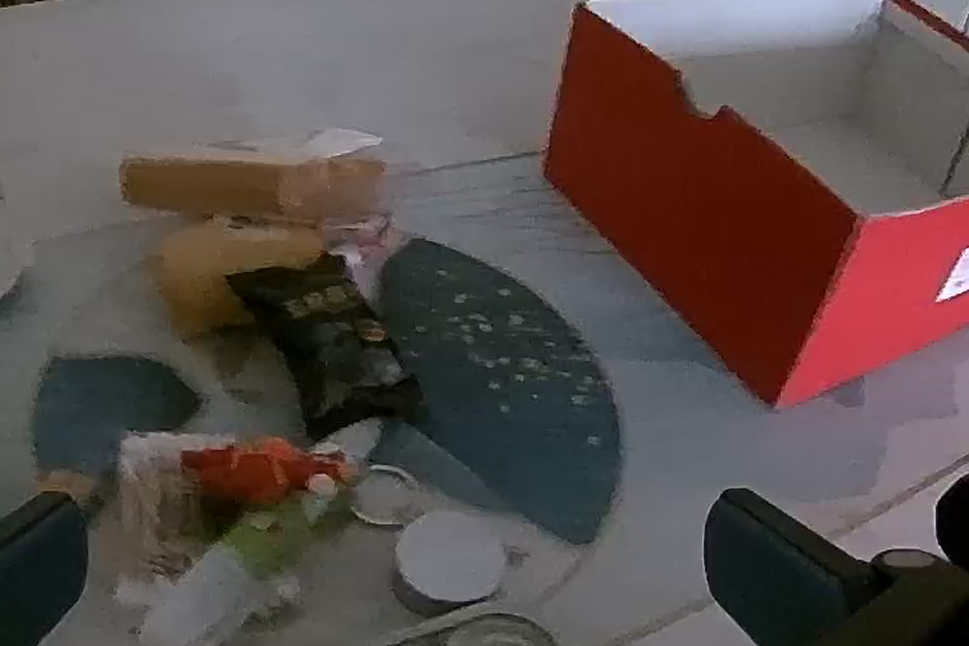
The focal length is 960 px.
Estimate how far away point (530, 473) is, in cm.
36.2
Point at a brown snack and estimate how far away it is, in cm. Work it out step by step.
Position in the image: (198, 258)
Edge pixels: (161, 289), (324, 251)
Apparent span = sqrt((324 - 161)^2 + (289 - 251)^2) = 167 px
Actual span: about 7.2 cm
Distance from the camera = focal length * actual span / apparent span = 960 * 7.2 / 167 = 41.4 cm
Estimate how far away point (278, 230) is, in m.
0.414
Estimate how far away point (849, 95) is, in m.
0.593
